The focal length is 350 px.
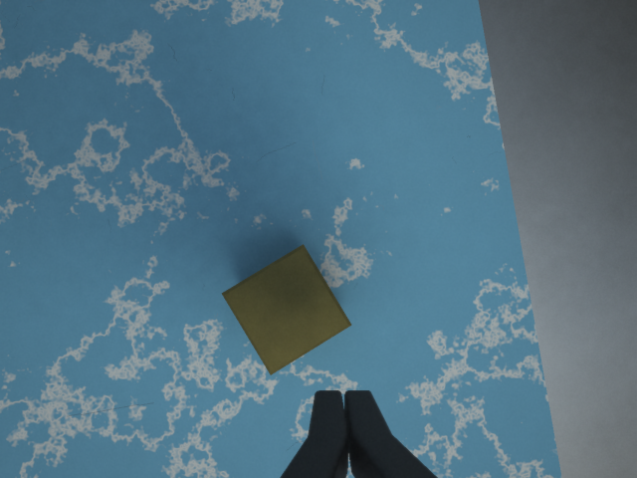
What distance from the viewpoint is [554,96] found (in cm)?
20.3

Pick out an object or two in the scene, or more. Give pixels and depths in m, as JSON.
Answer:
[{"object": "block", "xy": [287, 309], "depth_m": 0.152}]

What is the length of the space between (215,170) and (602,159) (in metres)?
0.221

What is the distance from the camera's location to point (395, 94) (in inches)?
7.83

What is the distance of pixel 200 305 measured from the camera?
0.191 metres

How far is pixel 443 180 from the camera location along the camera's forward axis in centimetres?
19.9

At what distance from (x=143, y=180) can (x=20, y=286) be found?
8.6cm

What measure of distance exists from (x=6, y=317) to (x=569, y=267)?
0.310m

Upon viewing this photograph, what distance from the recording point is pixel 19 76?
19.1cm

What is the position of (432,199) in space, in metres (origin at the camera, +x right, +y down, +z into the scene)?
(0.064, -0.022, 0.198)

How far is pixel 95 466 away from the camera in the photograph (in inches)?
7.35

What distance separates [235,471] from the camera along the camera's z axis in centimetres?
19.0

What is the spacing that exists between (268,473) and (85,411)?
103 millimetres

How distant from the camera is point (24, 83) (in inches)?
7.51

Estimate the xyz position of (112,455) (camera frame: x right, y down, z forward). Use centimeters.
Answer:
(-10.9, 11.5, 18.7)
